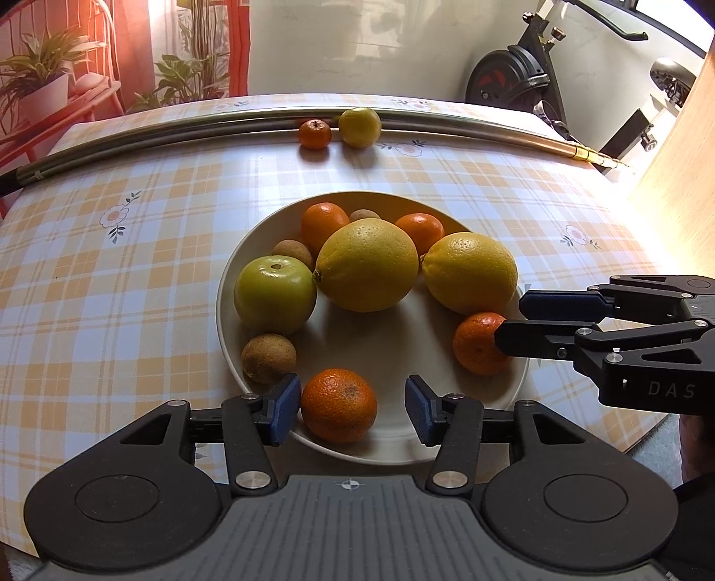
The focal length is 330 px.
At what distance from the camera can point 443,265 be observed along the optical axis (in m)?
0.198

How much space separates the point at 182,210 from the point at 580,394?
1.086 feet

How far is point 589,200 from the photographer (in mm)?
343

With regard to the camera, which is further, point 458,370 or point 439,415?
point 458,370

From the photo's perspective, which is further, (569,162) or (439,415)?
(569,162)

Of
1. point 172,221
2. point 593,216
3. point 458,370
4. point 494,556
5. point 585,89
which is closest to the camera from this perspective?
point 494,556

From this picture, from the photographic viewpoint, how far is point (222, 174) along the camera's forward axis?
0.880 feet

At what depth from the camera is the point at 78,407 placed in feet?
0.452

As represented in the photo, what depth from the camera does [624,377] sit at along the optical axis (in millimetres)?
93

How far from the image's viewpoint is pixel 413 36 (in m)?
1.093

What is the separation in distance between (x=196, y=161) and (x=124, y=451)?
0.963 feet

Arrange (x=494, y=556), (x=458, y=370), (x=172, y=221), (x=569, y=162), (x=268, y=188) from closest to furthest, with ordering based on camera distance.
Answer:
(x=494, y=556) < (x=458, y=370) < (x=172, y=221) < (x=268, y=188) < (x=569, y=162)

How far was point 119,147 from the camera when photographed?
274 millimetres

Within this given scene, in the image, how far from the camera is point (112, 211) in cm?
22.9

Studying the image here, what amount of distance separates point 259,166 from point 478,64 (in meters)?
1.411

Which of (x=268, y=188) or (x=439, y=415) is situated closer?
(x=439, y=415)

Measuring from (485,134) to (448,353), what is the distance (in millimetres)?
335

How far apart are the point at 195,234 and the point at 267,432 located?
0.182 metres

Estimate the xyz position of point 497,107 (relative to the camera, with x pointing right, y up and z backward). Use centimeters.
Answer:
(57.7, 77.4, -107.0)

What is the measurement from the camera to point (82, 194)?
23.8 cm

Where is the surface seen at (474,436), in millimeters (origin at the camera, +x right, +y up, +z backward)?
(32, -34, -77)

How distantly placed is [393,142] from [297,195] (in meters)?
0.147

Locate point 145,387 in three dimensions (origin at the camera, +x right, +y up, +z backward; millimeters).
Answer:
(-113, -47, -155)
